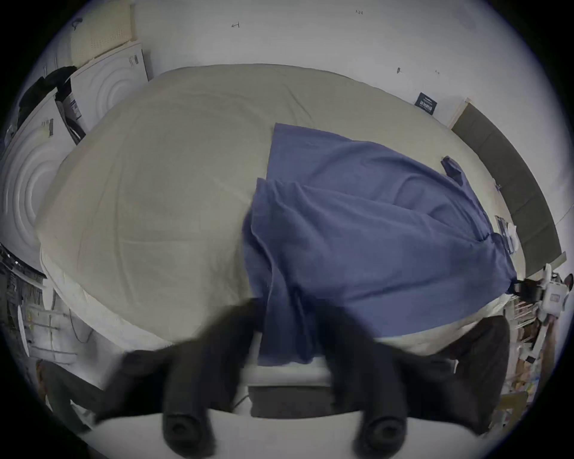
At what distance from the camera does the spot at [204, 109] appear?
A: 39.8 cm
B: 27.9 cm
B
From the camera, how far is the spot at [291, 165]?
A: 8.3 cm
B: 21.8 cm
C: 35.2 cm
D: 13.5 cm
B
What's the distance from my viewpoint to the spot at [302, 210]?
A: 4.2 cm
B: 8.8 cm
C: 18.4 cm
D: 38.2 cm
C
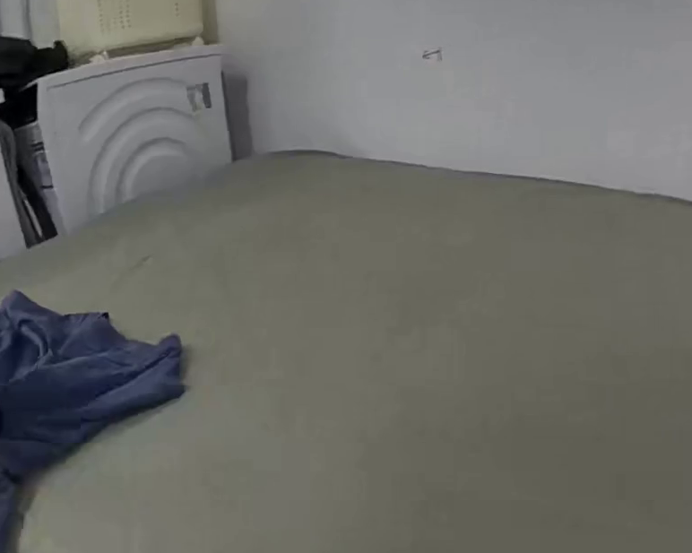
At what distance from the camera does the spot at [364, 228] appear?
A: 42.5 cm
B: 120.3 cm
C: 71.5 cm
C
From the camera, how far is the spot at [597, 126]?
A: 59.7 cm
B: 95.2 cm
B
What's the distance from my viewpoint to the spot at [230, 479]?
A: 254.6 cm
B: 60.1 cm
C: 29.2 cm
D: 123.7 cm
C
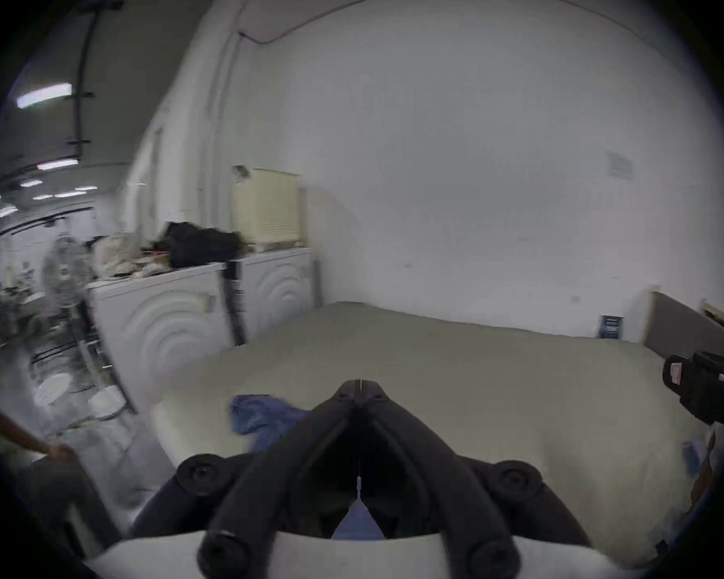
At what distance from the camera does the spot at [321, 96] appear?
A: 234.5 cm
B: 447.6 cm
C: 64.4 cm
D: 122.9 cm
D
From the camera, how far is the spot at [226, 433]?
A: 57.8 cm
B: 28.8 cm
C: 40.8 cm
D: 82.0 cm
C
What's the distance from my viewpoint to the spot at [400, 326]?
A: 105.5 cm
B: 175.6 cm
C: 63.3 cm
A
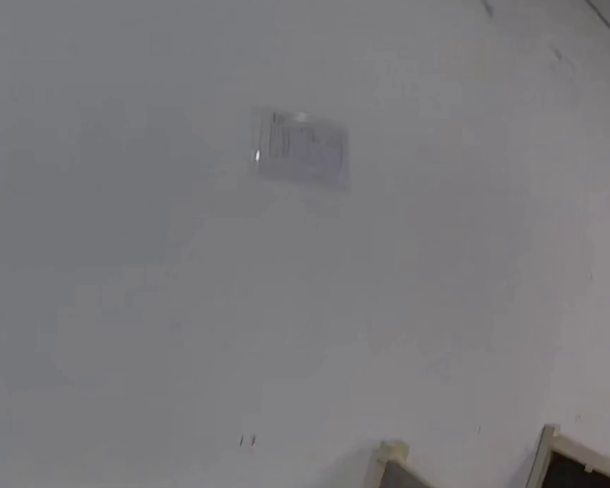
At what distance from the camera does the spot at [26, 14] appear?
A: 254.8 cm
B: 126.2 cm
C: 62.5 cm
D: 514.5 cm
C
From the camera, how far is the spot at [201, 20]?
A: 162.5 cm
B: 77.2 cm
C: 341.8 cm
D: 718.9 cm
B
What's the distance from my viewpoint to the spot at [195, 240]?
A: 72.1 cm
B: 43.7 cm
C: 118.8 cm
A
